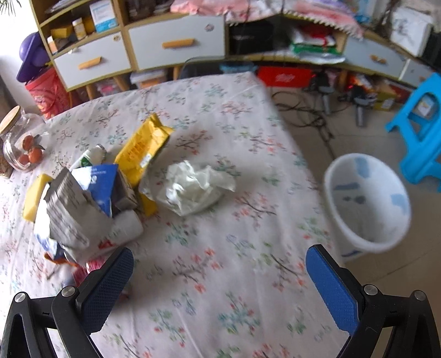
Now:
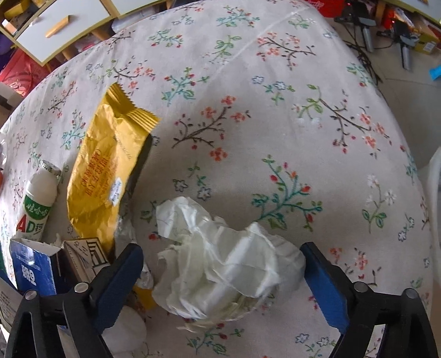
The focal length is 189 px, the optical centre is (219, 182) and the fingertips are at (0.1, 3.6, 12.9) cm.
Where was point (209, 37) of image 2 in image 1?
[199, 101]
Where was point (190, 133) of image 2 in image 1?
[183, 143]
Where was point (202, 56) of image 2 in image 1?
[194, 110]
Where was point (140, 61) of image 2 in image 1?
[161, 108]
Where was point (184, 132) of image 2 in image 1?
[181, 143]
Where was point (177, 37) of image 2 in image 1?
[182, 98]
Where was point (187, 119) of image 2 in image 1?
[183, 138]
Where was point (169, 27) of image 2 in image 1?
[179, 92]
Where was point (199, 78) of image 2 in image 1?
[191, 121]
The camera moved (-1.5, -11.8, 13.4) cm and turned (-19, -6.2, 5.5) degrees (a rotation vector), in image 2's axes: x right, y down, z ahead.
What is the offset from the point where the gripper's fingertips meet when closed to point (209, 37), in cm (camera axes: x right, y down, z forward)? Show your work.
Match in image 1: (199, 101)
Lens distortion: too large to triangulate
Depth by eye ~ 14.7 cm
Right of the camera ~ -1.0 cm
Down from the camera ~ -14.4 cm
From the fingertips = (right, down, depth) - fingertips = (-1.0, -14.4, 14.7) - (0.1, 3.6, 12.9) = (-1.1, -18.0, 1.8) cm
Between the fingers? no
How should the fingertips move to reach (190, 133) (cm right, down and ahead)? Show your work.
Match in image 1: (183, 143)
Lens distortion: small
With the camera's turn undone = (183, 143) rotated by (19, 6.2, -5.5) degrees = (193, 75)
Shift in y = 75 - 133 = -58 px
Pixels from centre = 75 - 182 = -107 px
Depth = (focal length * move down - pixels from centre * move ahead) / shift = (189 * (-11.8) - (-107) * 13.4) / (-58) = (-2230.2 - (-1433.8)) / (-58) = -796.4 / (-58) = 13.7 cm
Right of the camera = (x - centre x) * depth / focal length = (190 - 219) * 13.7 / 189 = -2.1 cm
Down from the camera = (y - centre y) * depth / focal length = (133 - 182) * 13.7 / 189 = -3.6 cm
From the fingertips = (right, down, depth) - fingertips = (-2.1, -3.6, 13.7) - (0.1, 3.6, 12.9) = (-2.2, -7.2, 0.8) cm
Between the fingers? no
